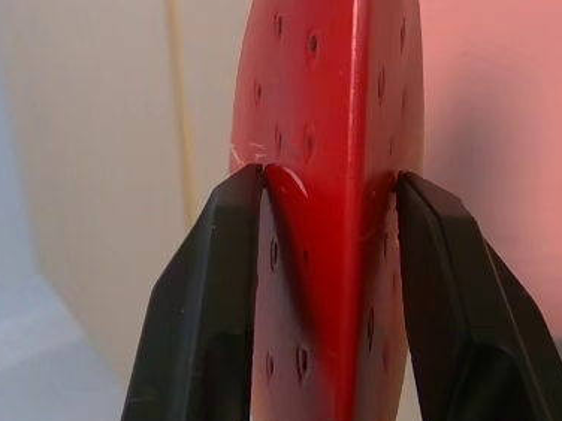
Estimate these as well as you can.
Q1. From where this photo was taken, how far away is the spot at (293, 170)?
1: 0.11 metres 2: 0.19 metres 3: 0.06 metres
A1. 1

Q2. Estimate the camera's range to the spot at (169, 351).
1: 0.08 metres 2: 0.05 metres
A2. 1

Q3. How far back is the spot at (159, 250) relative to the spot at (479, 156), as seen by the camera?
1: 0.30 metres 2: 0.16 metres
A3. 1

